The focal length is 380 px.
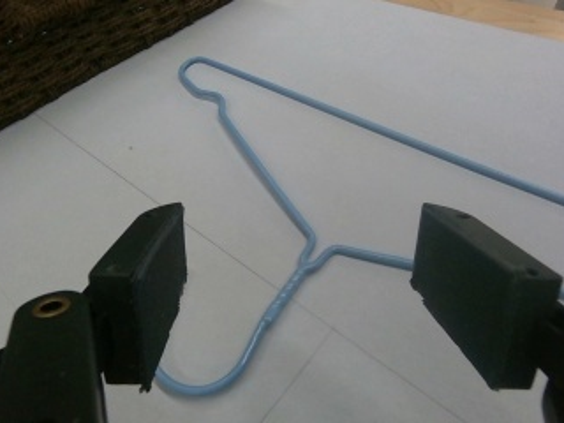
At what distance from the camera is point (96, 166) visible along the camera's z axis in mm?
254

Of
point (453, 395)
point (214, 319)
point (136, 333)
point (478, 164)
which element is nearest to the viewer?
point (136, 333)

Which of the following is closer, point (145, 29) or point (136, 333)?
point (136, 333)

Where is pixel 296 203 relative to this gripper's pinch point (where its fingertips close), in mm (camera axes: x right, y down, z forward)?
(5, -11, 110)

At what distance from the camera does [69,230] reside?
221 mm

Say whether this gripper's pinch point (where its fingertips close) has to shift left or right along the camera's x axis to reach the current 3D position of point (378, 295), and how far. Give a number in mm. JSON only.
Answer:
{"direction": "right", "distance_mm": 42}

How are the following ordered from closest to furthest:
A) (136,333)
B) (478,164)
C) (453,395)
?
(136,333) → (453,395) → (478,164)

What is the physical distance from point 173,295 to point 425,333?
0.412 feet

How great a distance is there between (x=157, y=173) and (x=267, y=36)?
179mm

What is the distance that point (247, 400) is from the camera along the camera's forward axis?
6.24 inches

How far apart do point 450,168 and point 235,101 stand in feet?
0.516

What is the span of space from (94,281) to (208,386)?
113 millimetres

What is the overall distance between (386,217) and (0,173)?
25.7 centimetres

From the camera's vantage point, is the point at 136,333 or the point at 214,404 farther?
the point at 214,404

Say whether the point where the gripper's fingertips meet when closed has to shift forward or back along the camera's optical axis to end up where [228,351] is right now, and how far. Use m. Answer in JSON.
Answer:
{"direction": "forward", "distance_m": 0.059}

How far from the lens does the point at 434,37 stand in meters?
0.321

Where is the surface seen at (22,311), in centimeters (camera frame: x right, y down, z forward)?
(-4.5, 1.7, 6.4)

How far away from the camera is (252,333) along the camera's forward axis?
0.177 meters

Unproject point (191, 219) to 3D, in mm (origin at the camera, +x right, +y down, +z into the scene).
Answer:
(-53, 5, 221)

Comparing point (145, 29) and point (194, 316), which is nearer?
point (194, 316)

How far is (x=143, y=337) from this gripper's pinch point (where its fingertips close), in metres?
0.054

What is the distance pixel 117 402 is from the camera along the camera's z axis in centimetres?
16.0

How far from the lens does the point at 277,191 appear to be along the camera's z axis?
22.8 cm

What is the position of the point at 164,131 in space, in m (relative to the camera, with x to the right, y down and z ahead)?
(-0.084, -0.058, 0.272)

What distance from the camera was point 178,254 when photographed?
0.313ft

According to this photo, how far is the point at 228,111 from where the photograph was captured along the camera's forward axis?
28.0 cm
